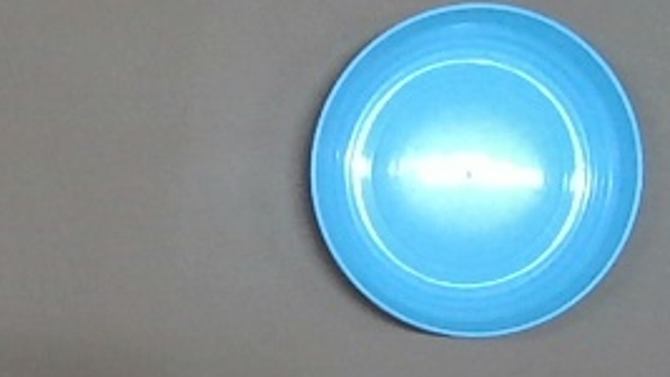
the blue plate est. width (mm):
196
distance from camera to the blue plate (mm):
592
